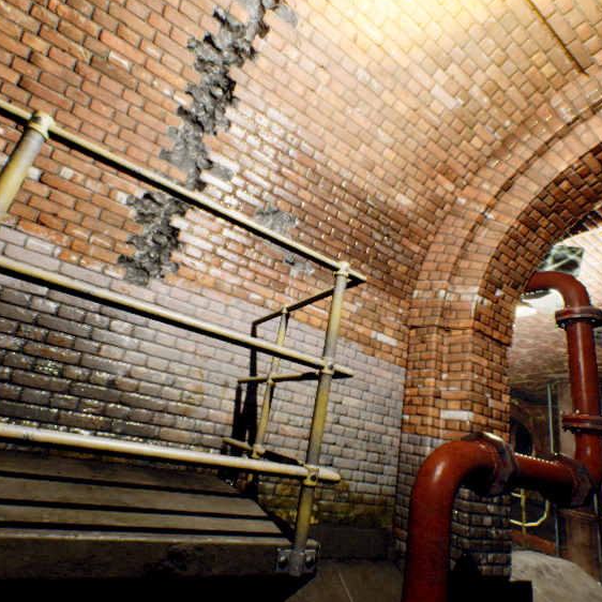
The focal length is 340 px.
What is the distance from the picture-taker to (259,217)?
10.2ft

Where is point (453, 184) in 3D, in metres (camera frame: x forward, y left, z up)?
(3.83, -1.67, 1.27)

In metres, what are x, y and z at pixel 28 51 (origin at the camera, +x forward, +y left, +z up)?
(2.35, 1.83, 1.67)

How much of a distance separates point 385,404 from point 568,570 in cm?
334

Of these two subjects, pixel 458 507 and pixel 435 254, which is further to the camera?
pixel 435 254

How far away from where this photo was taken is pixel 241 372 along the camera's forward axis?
2.81 metres

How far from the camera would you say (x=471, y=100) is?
131 inches

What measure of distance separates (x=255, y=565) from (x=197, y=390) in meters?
1.53

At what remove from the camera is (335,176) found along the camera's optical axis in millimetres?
3389

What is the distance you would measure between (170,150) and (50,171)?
85cm

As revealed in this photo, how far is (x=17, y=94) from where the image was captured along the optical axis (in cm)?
233

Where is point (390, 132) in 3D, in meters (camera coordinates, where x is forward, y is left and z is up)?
(3.39, -0.86, 1.62)

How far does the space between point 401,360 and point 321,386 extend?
2479 mm

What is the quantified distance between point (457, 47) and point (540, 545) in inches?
642

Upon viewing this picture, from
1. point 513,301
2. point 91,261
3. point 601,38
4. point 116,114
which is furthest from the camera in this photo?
point 513,301

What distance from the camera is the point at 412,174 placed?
3643mm

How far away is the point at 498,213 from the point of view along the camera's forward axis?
3570mm

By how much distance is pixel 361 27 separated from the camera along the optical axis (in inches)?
113

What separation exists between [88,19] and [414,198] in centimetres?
312

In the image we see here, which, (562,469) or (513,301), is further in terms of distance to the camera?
(513,301)

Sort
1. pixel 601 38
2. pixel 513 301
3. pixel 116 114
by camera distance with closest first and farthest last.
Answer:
pixel 116 114, pixel 601 38, pixel 513 301

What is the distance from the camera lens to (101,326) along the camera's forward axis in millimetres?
2355

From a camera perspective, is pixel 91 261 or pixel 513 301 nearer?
pixel 91 261
